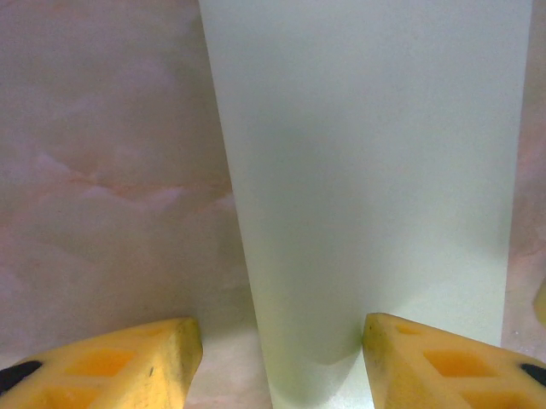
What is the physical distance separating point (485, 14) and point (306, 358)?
0.358 ft

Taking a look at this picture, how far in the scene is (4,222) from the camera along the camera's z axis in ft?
0.24

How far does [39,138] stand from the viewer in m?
0.07

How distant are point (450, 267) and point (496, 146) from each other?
4.1 centimetres

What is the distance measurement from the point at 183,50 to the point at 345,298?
0.259 ft

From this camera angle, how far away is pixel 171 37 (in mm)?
71

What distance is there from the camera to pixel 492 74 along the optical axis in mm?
95

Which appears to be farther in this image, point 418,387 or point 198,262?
point 198,262

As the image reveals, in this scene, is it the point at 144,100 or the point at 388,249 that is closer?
the point at 144,100

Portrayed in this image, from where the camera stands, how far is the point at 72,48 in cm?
6.7

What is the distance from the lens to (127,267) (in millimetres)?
82

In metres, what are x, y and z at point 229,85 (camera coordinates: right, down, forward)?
(-0.010, -0.027, 0.077)

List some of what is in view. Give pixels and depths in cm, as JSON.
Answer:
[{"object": "sheet", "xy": [366, 169], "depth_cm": 9.1}]

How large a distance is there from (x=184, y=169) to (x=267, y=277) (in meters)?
0.04

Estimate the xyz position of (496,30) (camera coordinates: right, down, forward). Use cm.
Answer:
(6.1, -4.8, 9.1)

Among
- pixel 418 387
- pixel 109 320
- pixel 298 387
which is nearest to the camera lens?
pixel 418 387

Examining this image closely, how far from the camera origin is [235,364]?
0.10 meters

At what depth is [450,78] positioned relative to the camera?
91 mm
